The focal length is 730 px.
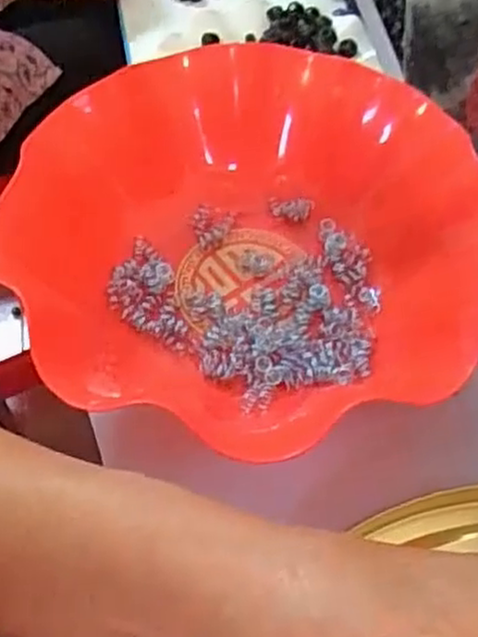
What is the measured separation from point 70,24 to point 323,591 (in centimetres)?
66.2

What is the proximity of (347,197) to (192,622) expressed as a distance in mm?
242

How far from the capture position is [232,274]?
39.0cm

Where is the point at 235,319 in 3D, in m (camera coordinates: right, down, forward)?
(-0.002, 0.000, 0.368)

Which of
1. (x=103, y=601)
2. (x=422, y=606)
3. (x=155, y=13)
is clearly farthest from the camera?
(x=155, y=13)

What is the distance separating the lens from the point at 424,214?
0.360 m

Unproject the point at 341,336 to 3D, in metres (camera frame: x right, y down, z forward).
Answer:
(0.049, 0.008, 0.357)

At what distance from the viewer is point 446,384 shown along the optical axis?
0.950 ft

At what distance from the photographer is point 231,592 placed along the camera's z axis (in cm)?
20.5

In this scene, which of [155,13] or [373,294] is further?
[155,13]

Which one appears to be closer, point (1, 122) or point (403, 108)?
point (403, 108)

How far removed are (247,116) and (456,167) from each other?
12.1cm

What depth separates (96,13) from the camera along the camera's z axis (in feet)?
2.265

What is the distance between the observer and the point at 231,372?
35.2 cm

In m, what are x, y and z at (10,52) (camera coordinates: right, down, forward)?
(-0.229, -0.267, 0.704)

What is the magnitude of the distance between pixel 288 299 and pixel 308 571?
0.186m

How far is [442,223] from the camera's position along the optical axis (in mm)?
350

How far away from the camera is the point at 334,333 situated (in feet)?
1.178

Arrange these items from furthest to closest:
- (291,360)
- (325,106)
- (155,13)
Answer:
(155,13), (325,106), (291,360)

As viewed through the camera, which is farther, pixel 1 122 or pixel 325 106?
pixel 1 122

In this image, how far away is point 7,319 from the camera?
46.89 inches

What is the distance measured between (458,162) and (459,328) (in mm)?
90

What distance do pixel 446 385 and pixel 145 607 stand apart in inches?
5.46
